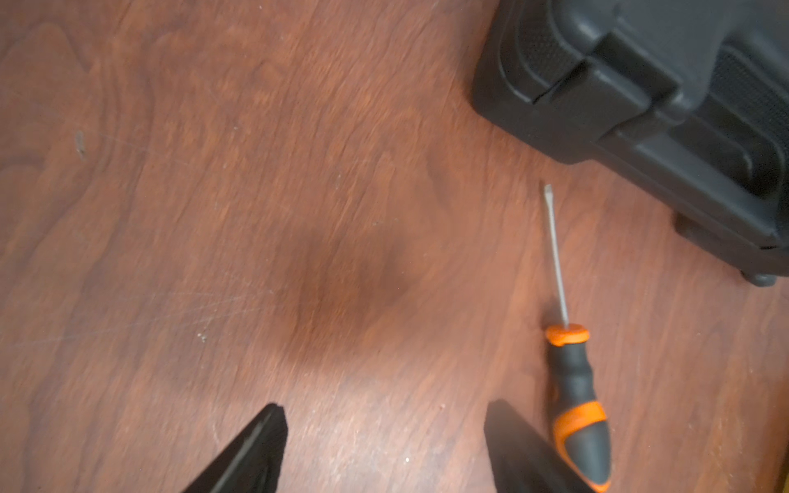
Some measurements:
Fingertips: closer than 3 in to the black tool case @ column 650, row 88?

No

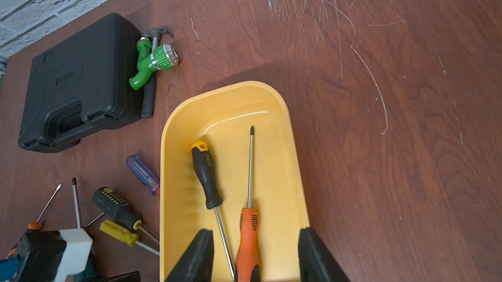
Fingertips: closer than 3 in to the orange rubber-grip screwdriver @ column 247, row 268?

No

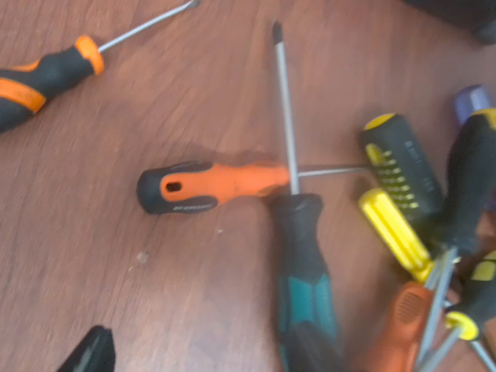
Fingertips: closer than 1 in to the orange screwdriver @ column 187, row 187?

No

